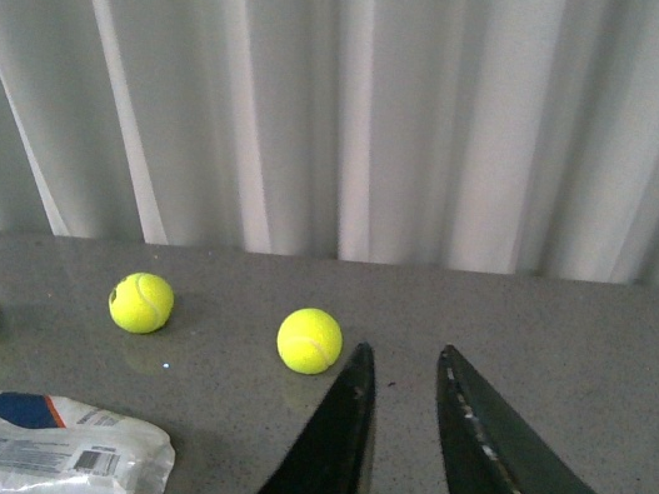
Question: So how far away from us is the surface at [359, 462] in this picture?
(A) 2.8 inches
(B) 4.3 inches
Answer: (A) 2.8 inches

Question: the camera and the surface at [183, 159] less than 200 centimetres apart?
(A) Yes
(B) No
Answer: (A) Yes

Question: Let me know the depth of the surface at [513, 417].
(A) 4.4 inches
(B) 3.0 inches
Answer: (B) 3.0 inches

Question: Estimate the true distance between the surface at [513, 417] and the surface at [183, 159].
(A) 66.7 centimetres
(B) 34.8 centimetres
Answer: (A) 66.7 centimetres

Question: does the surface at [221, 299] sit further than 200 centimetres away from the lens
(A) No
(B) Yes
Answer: (A) No

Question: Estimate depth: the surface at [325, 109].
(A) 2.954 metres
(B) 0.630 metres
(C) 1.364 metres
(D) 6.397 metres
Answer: (B) 0.630 metres

